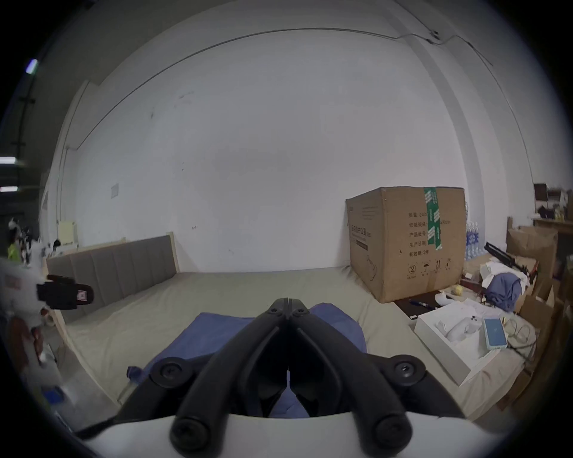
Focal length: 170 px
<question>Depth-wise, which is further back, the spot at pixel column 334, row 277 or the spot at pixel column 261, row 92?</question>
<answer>the spot at pixel column 261, row 92</answer>
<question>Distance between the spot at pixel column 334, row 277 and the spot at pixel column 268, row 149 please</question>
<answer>103.7 cm</answer>
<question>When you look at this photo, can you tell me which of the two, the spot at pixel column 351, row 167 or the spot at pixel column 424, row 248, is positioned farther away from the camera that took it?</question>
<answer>the spot at pixel column 351, row 167</answer>
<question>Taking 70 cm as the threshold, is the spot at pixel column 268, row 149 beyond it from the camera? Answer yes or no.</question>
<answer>yes</answer>
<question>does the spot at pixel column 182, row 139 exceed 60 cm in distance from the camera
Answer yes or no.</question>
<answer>yes</answer>
